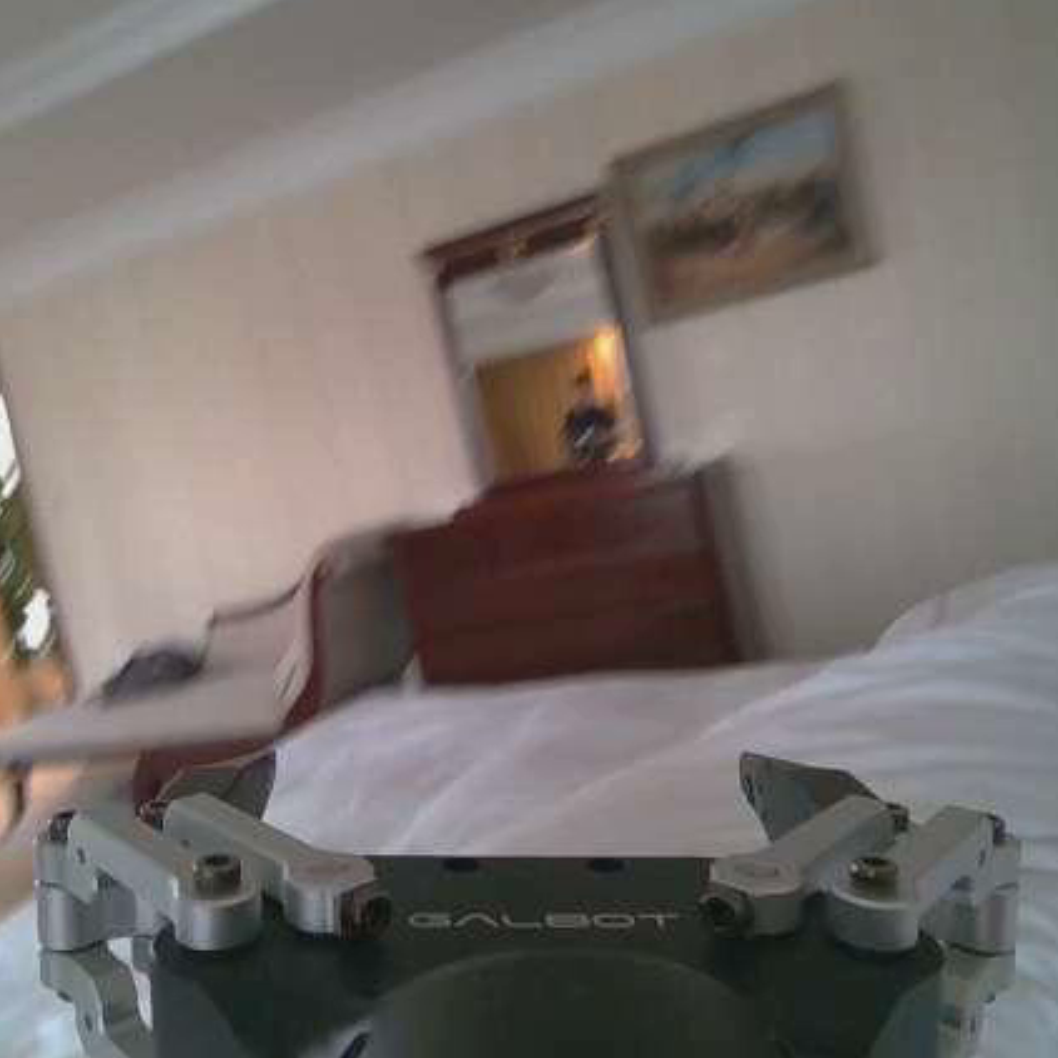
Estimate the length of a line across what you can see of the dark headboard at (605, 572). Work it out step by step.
Physical span: about 108.5 cm
Edge pixels: (405, 588), (720, 563)
Span in pixels = sqrt((720 - 405)^2 + (588 - 563)^2) = 316 px
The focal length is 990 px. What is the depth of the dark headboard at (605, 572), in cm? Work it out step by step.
Depth = focal length * physical span / span in pixels = 990 * 108.5 / 316 = 339.9 cm
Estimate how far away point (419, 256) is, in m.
3.662
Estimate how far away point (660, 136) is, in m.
3.320
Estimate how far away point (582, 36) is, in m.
3.351
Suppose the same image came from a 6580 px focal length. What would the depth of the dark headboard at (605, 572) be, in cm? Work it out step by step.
Depth = focal length * physical span / span in pixels = 6580 * 108.5 / 316 = 2259.3 cm
